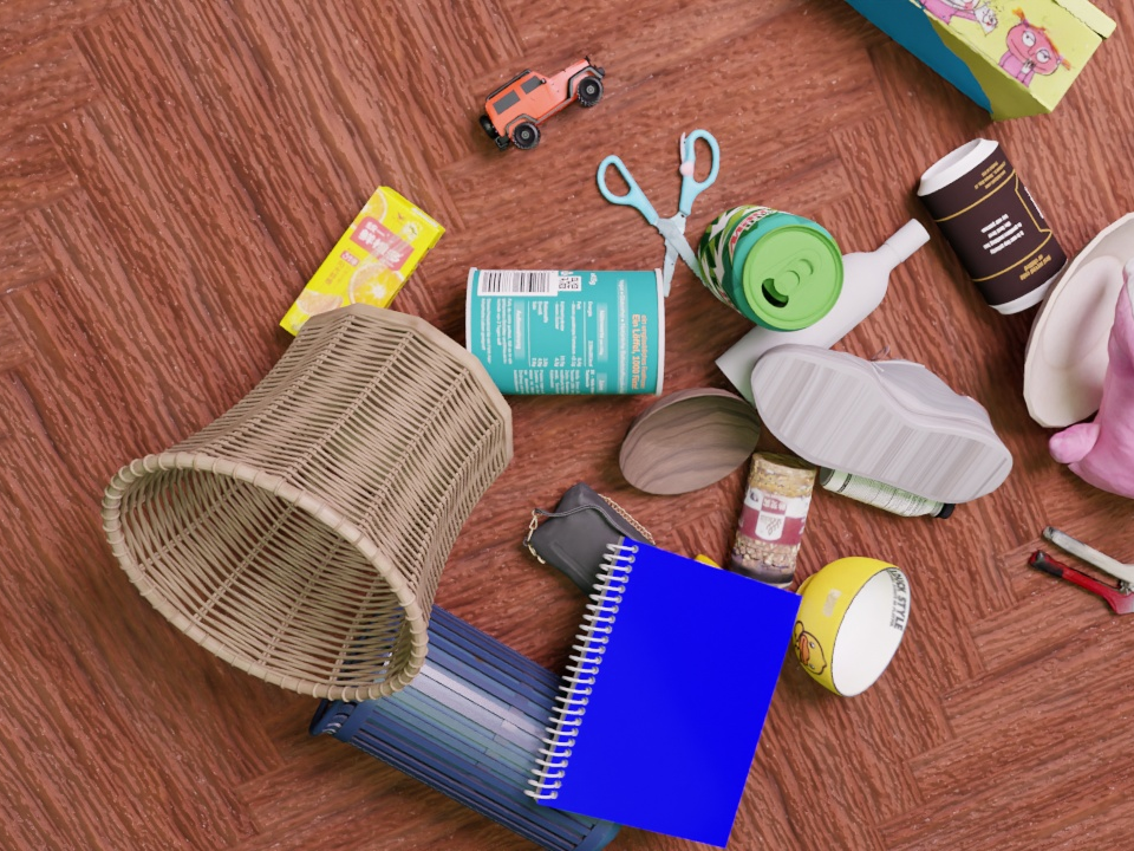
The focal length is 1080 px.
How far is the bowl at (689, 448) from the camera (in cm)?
88.4
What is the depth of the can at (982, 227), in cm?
86.7
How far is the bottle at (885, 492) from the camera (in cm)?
92.4
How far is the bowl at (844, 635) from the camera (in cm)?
92.2
